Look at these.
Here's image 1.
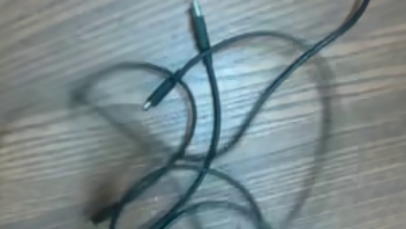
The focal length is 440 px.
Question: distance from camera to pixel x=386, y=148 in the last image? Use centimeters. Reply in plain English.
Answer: Measured from the camera, pixel x=386, y=148 in the last image is 36.1 cm away.

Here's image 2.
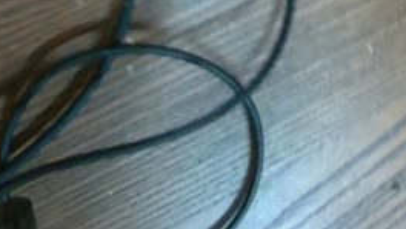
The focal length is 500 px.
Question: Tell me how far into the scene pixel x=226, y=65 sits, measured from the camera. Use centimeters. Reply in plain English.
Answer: The camera sees pixel x=226, y=65 at a depth of 19.6 cm.

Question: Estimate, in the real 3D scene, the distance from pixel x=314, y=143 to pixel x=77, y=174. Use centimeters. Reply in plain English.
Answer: Pixel x=314, y=143 and pixel x=77, y=174 sit about 9.7 cm from each other.

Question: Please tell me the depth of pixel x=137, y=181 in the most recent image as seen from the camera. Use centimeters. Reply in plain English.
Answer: Pixel x=137, y=181 in the most recent image lies at roughly 20.8 cm from the camera.

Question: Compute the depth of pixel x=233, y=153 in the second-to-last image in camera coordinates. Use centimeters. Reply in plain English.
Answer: Pixel x=233, y=153 in the second-to-last image has a depth from the camera of 34.7 cm.

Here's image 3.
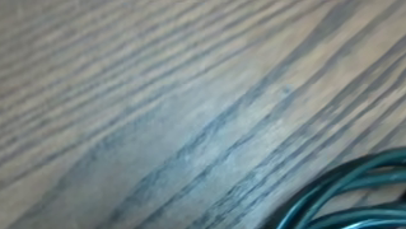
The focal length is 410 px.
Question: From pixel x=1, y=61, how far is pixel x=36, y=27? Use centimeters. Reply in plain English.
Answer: The Euclidean distance from pixel x=1, y=61 to pixel x=36, y=27 measures 1.7 cm.

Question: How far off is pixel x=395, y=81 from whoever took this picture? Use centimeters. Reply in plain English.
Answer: Pixel x=395, y=81 appears at a camera distance of 14.9 cm.

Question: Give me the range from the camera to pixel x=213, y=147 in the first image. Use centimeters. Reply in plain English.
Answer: The distance from the camera to pixel x=213, y=147 in the first image is 34.4 cm.

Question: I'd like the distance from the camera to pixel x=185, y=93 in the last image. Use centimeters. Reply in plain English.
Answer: The camera depth at pixel x=185, y=93 in the last image is 14.3 cm.

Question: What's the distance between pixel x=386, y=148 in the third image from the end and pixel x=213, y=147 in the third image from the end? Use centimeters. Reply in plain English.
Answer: The distance separating pixel x=386, y=148 in the third image from the end and pixel x=213, y=147 in the third image from the end is roughly 14.1 cm.

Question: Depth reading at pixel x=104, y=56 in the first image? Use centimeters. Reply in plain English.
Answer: Pixel x=104, y=56 in the first image lies at roughly 34.0 cm from the camera.

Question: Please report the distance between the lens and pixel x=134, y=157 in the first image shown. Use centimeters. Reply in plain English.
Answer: The distance from the camera to pixel x=134, y=157 in the first image shown is 33.8 cm.

